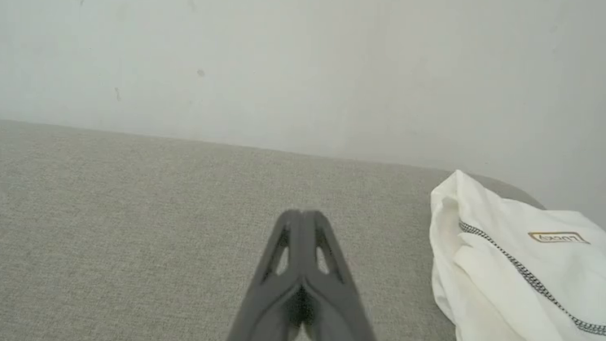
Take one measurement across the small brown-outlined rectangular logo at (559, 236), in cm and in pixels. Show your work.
Real size ~ 3.9 cm
Opposite edges: (531, 236), (581, 237)
Size in pixels = sqrt((581 - 531)**2 + (237 - 236)**2) = 50 px
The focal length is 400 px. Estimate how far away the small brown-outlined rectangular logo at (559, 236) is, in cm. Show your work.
Distance from the camera = focal length * real size / size in pixels = 400 * 3.9 / 50 = 31.2 cm
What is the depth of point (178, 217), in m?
0.32
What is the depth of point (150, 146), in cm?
43.0
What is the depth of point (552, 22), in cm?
49.8
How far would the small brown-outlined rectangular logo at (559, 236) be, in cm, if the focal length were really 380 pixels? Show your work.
Distance from the camera = focal length * real size / size in pixels = 380 * 3.9 / 50 = 29.6 cm
